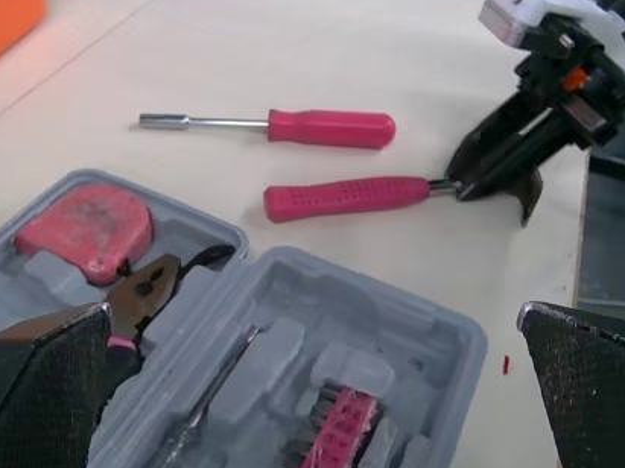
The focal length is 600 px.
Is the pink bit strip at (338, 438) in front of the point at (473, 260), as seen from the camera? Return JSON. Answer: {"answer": true}
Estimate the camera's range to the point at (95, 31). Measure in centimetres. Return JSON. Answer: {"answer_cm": 50.1}
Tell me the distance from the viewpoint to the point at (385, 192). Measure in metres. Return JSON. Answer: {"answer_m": 0.372}
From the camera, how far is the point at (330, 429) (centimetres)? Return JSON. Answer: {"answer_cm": 24.5}
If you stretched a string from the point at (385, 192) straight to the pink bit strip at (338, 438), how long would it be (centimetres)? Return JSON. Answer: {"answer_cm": 17.3}
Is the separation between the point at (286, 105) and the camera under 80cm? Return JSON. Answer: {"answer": true}
